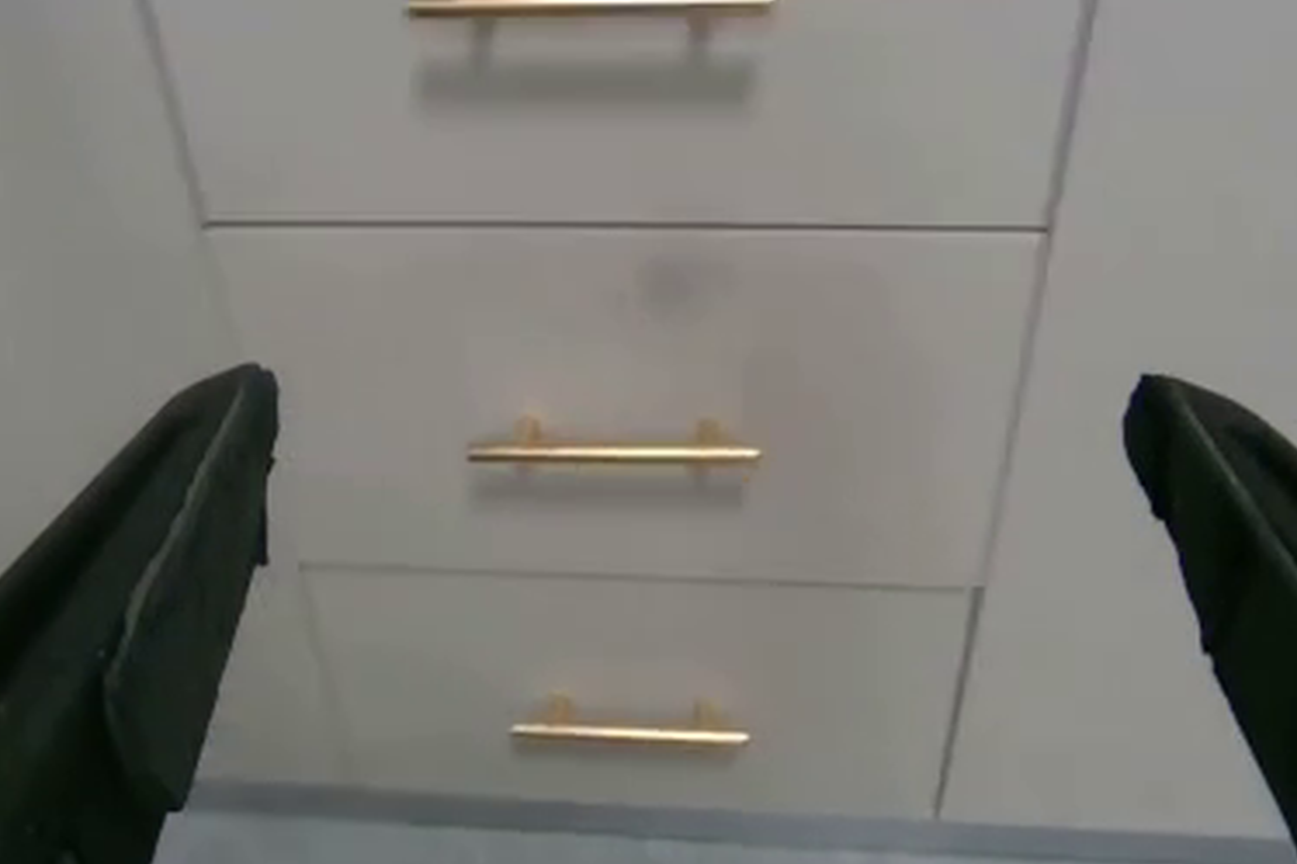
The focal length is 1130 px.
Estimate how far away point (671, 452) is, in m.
0.62
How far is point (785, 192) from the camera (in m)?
0.54
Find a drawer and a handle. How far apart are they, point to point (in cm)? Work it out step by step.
Drawer: at (858, 109), depth ≈ 50.9 cm
Handle: at (712, 452), depth ≈ 61.6 cm
Gap across the image ≈ 16.8 cm
Depth gap = 61.6 - 50.9 = 10.7 cm
Total distance = sqrt(gap across the image^2 + depth gap^2) = sqrt(16.8^2 + 10.7^2) = 19.9 cm
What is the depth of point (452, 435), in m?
0.64
